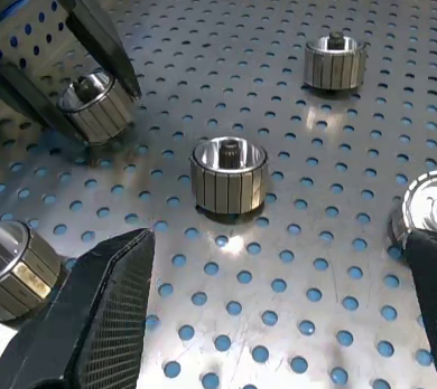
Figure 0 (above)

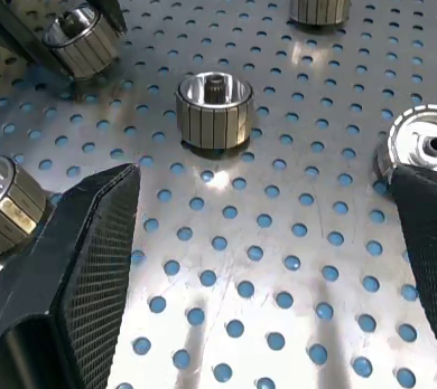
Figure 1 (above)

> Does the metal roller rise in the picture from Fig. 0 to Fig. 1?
yes
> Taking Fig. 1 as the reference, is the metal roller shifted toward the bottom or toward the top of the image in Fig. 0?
toward the bottom
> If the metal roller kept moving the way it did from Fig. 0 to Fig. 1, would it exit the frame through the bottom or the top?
the top
